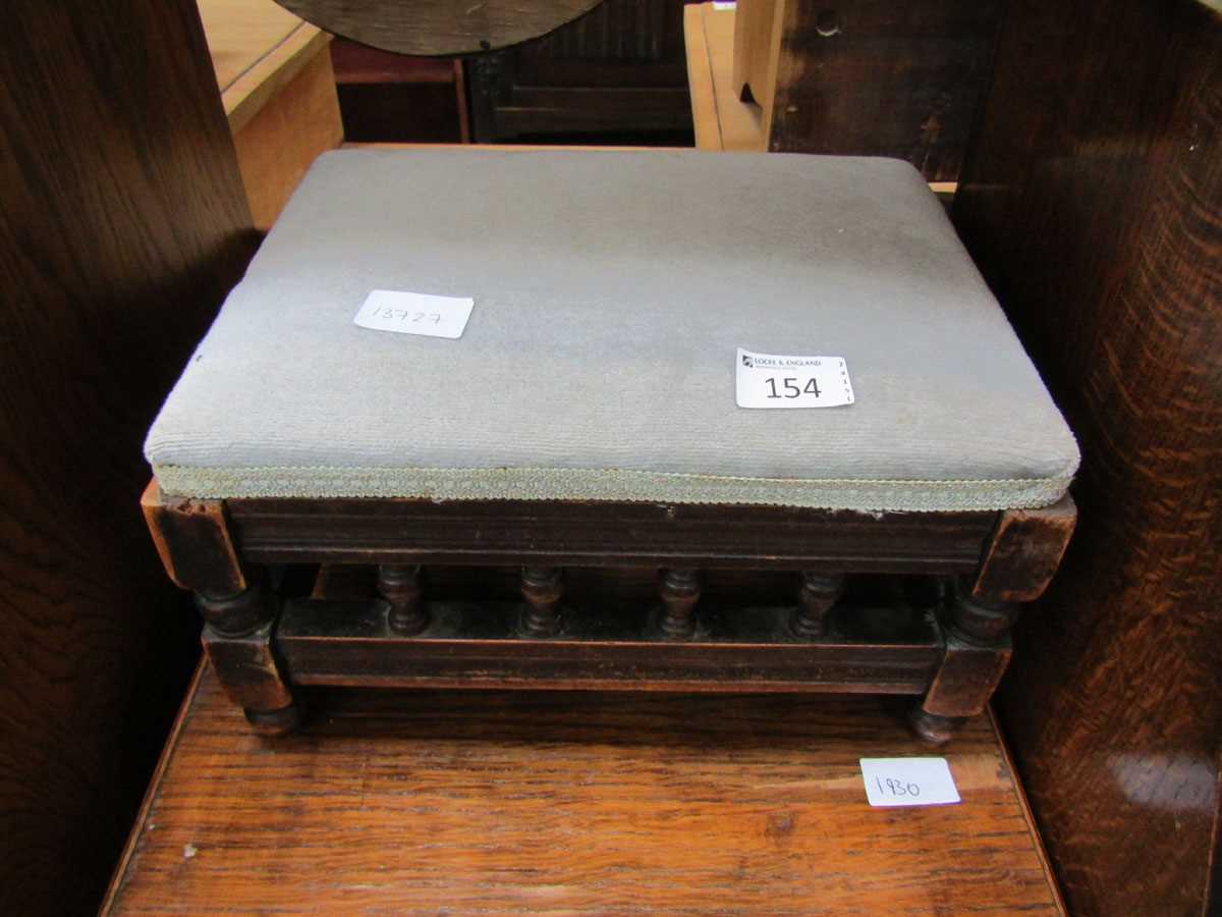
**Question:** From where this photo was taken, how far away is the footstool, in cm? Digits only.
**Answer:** 58.4

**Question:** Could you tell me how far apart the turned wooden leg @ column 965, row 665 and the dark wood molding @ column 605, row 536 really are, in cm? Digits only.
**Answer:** 18.3

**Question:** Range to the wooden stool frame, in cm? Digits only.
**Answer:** 66.8

